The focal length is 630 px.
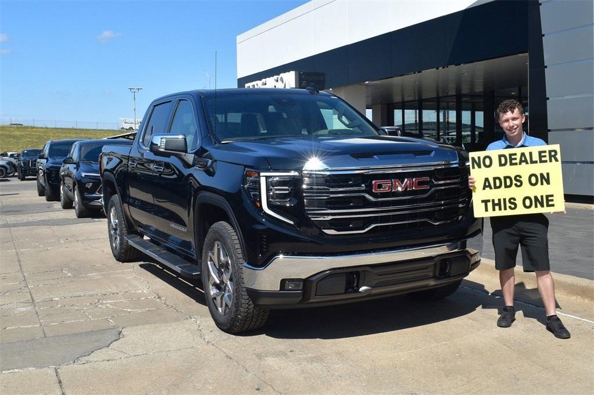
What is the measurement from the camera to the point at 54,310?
6086mm

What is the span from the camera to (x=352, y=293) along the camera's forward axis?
14.9 ft

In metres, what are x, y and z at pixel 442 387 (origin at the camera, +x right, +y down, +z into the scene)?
(0.91, 1.19, 3.96)

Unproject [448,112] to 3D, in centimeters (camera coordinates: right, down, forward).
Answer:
(722, -402, 2997)

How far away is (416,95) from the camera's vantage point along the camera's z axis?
2902 cm

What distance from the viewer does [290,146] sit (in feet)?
16.1

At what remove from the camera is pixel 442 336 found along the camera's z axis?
498 centimetres

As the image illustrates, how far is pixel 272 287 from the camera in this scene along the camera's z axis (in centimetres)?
449

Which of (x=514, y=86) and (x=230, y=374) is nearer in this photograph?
(x=230, y=374)

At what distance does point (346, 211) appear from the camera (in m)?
4.54

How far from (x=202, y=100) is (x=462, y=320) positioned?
3.13 m

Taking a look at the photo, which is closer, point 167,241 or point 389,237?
point 389,237

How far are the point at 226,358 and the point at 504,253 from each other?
7.84 feet

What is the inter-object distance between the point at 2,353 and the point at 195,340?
1449 mm

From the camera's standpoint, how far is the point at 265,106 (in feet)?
20.0

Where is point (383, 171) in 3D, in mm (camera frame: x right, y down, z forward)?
(637, -194, 4625)

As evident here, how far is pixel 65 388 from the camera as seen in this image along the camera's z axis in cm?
405

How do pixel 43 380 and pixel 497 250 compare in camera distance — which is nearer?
pixel 43 380

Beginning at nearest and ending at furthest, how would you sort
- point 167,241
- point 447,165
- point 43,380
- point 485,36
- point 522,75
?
point 43,380 → point 447,165 → point 167,241 → point 485,36 → point 522,75

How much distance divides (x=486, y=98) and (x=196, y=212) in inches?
982

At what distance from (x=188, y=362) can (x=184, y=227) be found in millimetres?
1692

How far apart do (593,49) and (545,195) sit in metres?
9.63

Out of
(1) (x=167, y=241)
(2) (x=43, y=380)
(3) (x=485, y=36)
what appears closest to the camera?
(2) (x=43, y=380)
